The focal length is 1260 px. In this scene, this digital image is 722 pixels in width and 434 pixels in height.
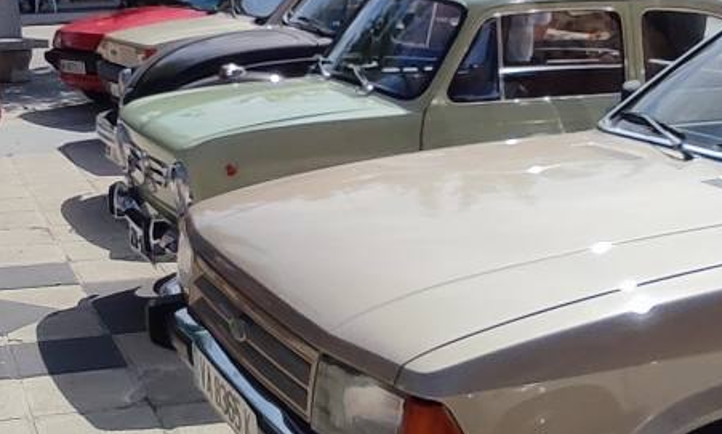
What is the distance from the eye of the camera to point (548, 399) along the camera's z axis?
265 cm

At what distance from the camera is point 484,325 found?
271 centimetres

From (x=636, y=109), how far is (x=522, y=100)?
1.57 m

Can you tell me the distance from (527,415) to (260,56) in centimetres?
571

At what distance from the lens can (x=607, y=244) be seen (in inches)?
121

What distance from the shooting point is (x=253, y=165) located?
5.38 meters

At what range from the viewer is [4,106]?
1272 cm

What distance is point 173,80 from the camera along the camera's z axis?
7915mm

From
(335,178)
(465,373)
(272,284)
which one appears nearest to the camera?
(465,373)

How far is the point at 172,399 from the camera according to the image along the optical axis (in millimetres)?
4834

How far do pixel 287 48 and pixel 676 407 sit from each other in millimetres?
5701

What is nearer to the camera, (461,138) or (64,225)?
(461,138)

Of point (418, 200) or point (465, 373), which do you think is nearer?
point (465, 373)

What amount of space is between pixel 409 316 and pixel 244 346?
2.40 feet

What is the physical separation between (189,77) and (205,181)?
281cm

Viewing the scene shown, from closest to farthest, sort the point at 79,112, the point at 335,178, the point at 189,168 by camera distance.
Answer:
the point at 335,178 < the point at 189,168 < the point at 79,112

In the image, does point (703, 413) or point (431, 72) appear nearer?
point (703, 413)

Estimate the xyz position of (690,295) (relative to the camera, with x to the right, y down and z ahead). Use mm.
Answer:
(725, 172, 2796)

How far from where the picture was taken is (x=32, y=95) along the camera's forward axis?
44.9 ft

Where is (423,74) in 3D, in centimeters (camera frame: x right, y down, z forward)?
(29, -66, 584)

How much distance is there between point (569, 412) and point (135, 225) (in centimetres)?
345

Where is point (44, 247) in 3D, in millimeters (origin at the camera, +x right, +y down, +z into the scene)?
(-1780, 170, 7062)
